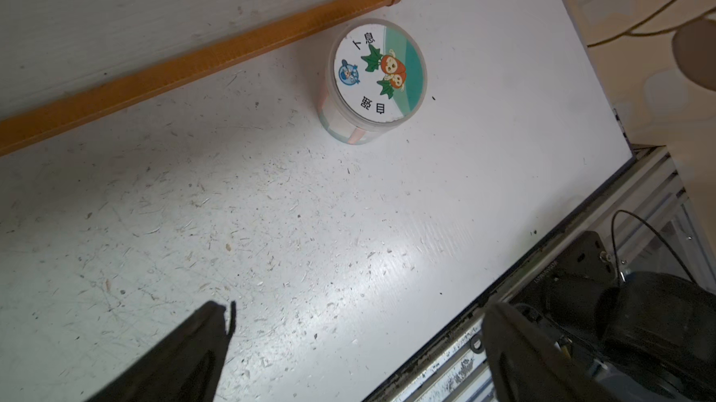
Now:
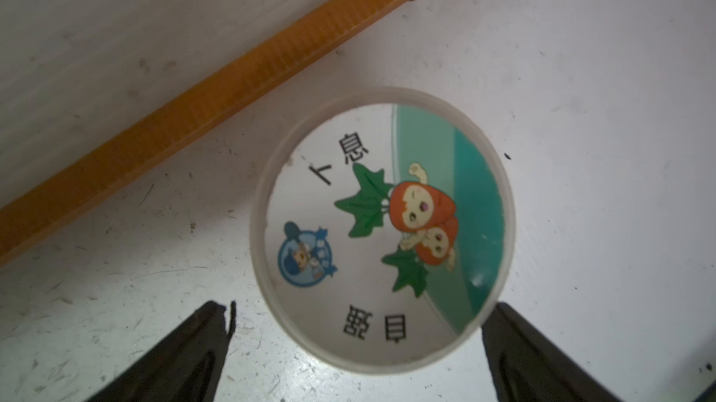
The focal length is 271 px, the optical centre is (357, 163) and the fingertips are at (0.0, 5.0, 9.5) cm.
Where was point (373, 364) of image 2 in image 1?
[371, 120]
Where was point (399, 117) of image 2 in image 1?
[387, 31]
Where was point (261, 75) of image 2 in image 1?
[312, 23]
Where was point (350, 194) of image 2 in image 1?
[367, 55]
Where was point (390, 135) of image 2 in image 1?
[383, 36]
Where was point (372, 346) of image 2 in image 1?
[371, 113]
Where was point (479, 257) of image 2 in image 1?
[413, 93]
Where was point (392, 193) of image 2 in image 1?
[382, 58]
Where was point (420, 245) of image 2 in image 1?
[391, 79]
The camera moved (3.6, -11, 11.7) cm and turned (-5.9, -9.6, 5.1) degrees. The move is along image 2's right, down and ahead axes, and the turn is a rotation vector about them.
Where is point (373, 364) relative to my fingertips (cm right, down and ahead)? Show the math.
In image 1: (371, 120)
Lens distortion: small
With the camera's turn undone = (371, 120) rotated by (5.9, 9.6, -5.1) degrees = (413, 86)
Parallax in y = 86 - 364 = -278 px
Pixels from centre = 86 - 163 = -77 px
Depth = (focal length * move down - pixels from centre * move ahead) / parallax = (271 * (-11) - (-77) * 11.7) / (-278) = (-2981 - (-900.9)) / (-278) = -2080.1 / (-278) = 7.5 cm
Right of the camera ≈ 0.5 cm
Down from the camera ≈ 5.2 cm
From the fingertips = (right, down, depth) - fingertips = (0.5, 5.2, 7.5) - (0.0, 5.0, 9.5) = (0.5, 0.2, -2.0) cm
Between the fingers? yes
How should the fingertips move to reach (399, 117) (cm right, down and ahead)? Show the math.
In image 1: (387, 31)
Lens distortion: small, but non-square pixels can throw off triangulation
Depth ≈ 8.0 cm
Right of the camera = (x - centre x) * depth / focal length = (399 - 357) * 8.0 / 271 = 1.2 cm
Down from the camera = (y - centre y) * depth / focal length = (117 - 163) * 8.0 / 271 = -1.4 cm
From the fingertips = (right, down, depth) - fingertips = (1.2, -1.4, 8.0) - (0.0, 5.0, 9.5) = (1.2, -6.4, -1.5) cm
Between the fingers? no
